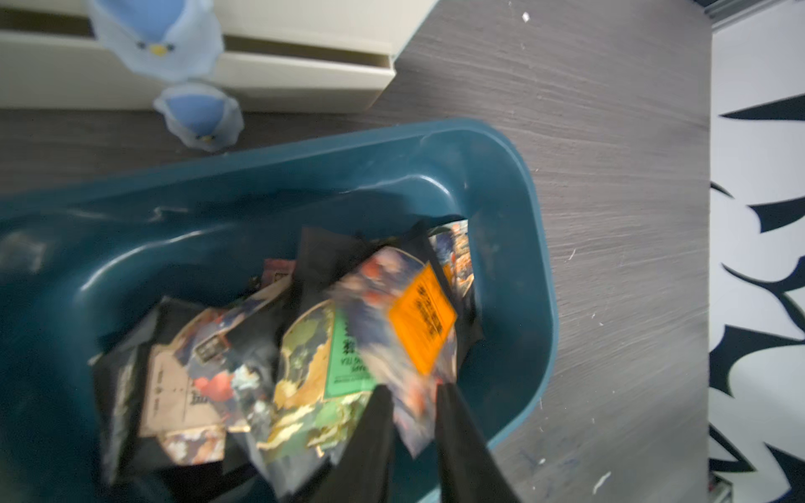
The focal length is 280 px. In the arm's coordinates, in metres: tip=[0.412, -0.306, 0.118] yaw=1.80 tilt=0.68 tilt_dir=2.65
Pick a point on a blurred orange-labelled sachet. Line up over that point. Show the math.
Blurred orange-labelled sachet: pixel (420, 317)
Going straight down, the gripper lands at: (364, 357)
Offset right in the picture: about 0.025 m
Offset up in the picture: about 0.017 m
Picture right, in the arm's axes = (cos(yaw), sin(yaw)) = (cos(1.80), sin(1.80)) = (-0.227, 0.974)
Picture up, in the arm's axes = (-sin(yaw), cos(yaw)) = (-0.974, -0.227)
Move = offset right * picture right + offset up * picture up = 0.025 * (-0.227, 0.974) + 0.017 * (-0.974, -0.227) = (-0.022, 0.020) m
Target = tip + move = (0.412, -0.306) + (-0.022, 0.020) = (0.390, -0.286) m
Length of the move = sqrt((-0.022)^2 + 0.020^2) = 0.030 m
Lined up already (within 0.02 m)? 0.030 >= 0.02, so no
